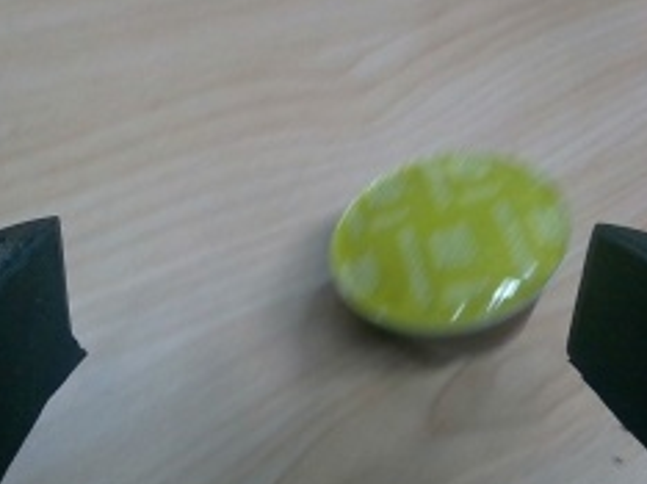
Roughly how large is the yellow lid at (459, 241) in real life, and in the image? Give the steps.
Physical span: about 5.4 cm
Endpoints: (335, 283), (561, 208)
Span in pixels = sqrt((561 - 335)^2 + (283 - 208)^2) = 238 px
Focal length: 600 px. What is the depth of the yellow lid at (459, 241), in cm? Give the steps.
Depth = focal length * physical span / span in pixels = 600 * 5.4 / 238 = 13.6 cm
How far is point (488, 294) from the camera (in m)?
0.129
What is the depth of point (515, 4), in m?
0.252
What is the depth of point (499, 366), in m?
0.158
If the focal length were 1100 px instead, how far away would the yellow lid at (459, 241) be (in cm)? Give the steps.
Depth = focal length * physical span / span in pixels = 1100 * 5.4 / 238 = 25.0 cm
